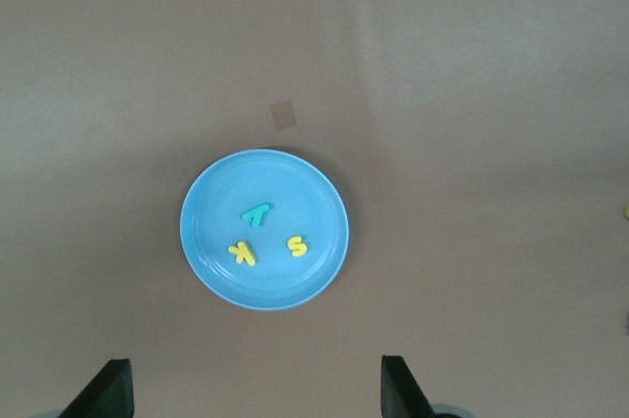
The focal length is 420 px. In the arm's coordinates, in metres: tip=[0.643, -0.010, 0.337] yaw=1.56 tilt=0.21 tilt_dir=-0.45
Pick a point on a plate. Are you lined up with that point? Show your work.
Plate: at (215, 224)
Spot straight below the gripper: (302, 179)
Gap right in the image ≈ -0.106 m
Gap up in the image ≈ -0.056 m
Image right, in the arm's axes = (cos(yaw), sin(yaw)) = (cos(1.56), sin(1.56)) = (0.011, 1.000)
Image up, in the arm's axes = (-sin(yaw), cos(yaw)) = (-1.000, 0.011)
Move = gap right × image right + gap up × image up = -0.106 × (0.011, 1.000) + (-0.056) × (-1.000, 0.011) = (0.055, -0.107) m
Goal = tip + move = (0.643, -0.010) + (0.055, -0.107) = (0.698, -0.117) m
Distance to move = √(0.055² + (-0.107)²) = 0.120 m
Lined up (within 0.02 m)? 0.120 ≥ 0.02, so no
